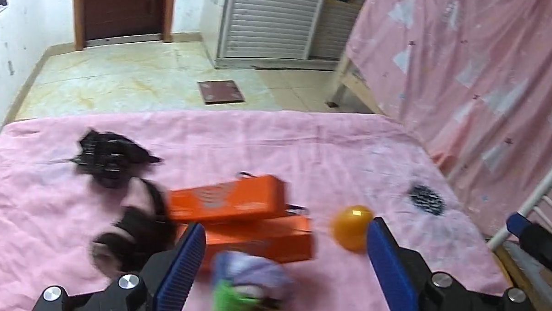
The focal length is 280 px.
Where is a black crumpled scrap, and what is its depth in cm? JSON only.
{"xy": [108, 154], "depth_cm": 20.9}
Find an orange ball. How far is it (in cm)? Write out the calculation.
Position in the image: (351, 227)
Edge pixels: (344, 249), (356, 205)
Size in pixels = √((356 − 344)² + (249 − 205)²) = 46 px
Physical size ≈ 4.0 cm
Depth = focal length × physical size ÷ size in pixels = 280 × 4.0 ÷ 46 = 24.3 cm
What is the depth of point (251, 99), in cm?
179.7
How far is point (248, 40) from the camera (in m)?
1.981
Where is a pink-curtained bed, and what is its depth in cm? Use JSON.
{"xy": [511, 48], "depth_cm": 89.2}
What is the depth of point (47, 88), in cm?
141.2
